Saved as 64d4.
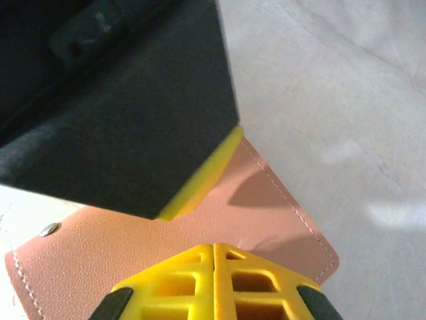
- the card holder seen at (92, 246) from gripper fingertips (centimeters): 5.2
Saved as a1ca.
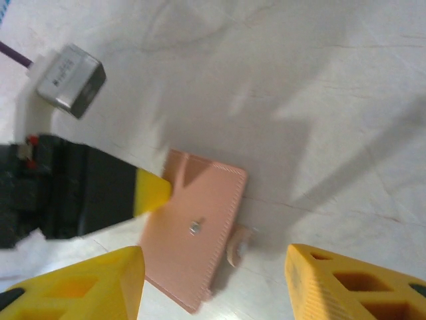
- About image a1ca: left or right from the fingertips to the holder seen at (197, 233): left
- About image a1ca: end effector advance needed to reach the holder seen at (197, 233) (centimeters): 8.1
